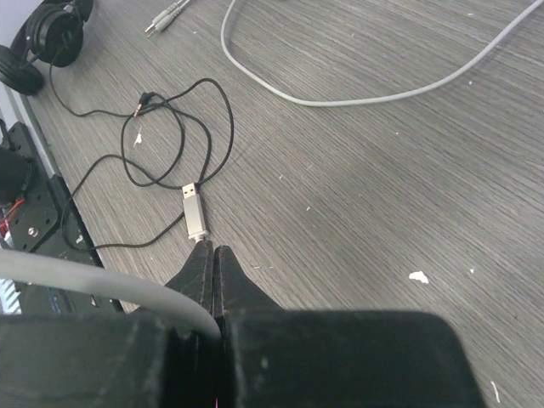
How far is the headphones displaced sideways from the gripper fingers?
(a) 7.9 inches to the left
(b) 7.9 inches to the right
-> a
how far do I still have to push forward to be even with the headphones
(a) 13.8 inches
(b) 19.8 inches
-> a
